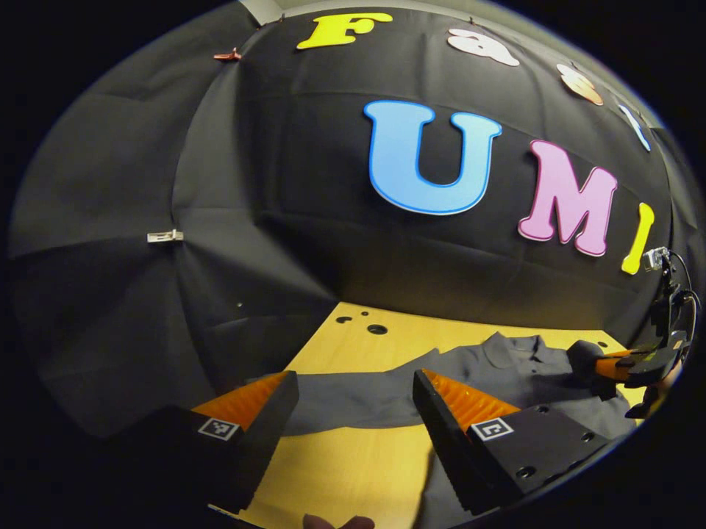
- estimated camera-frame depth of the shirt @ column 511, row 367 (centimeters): 40.4
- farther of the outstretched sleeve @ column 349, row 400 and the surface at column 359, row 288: surface at column 359, row 288
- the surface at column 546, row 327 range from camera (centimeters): 57.7
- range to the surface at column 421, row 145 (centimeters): 46.6
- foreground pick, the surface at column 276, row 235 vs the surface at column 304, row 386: surface at column 304, row 386
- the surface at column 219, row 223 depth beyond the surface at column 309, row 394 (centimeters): 22.8
